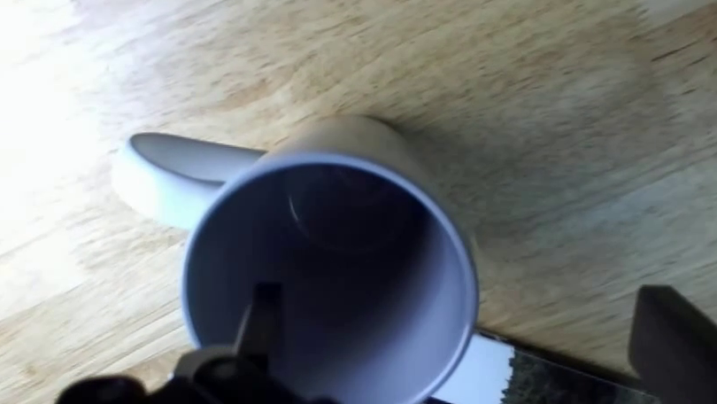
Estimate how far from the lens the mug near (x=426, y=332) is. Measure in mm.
Approx. 211 mm
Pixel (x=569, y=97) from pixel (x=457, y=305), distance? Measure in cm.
Approx. 14 cm
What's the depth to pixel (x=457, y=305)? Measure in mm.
Approx. 190 mm
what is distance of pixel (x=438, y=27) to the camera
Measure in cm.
Approx. 28 cm
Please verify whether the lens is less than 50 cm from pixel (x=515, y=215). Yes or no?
Yes
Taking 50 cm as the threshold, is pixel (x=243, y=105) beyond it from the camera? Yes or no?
No
